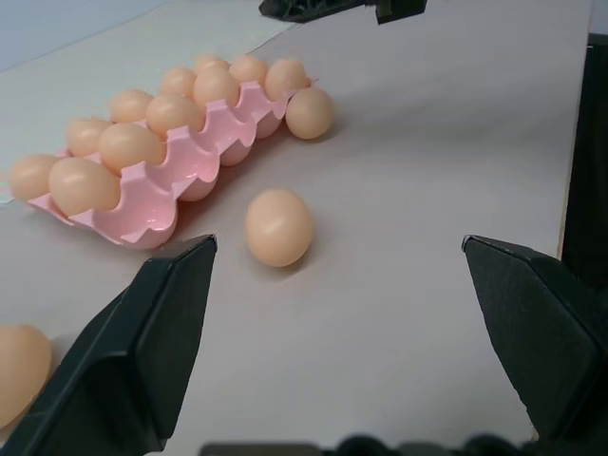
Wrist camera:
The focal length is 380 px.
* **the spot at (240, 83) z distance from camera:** 0.333 meters
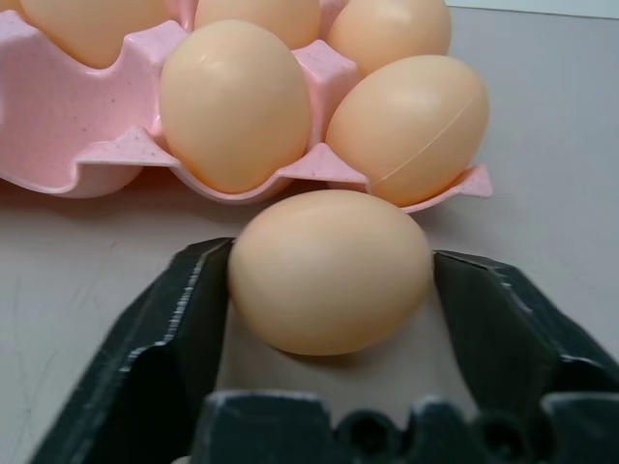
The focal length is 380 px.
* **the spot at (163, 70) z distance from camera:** 0.100 meters
